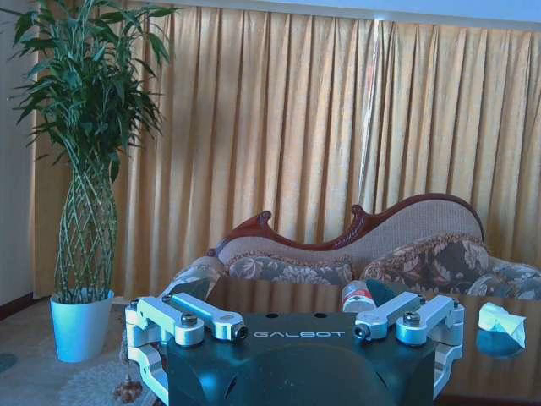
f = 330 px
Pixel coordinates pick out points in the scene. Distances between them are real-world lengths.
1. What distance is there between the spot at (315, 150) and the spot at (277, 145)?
0.29 m
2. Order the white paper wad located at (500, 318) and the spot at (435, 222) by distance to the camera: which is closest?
the white paper wad located at (500, 318)
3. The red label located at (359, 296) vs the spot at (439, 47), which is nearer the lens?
the red label located at (359, 296)
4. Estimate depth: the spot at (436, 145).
2.60 m
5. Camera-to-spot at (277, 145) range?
2.55 m
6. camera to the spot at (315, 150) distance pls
2.55 m
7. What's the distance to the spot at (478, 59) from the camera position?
2.54 m
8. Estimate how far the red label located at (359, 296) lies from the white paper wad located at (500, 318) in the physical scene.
0.27 m
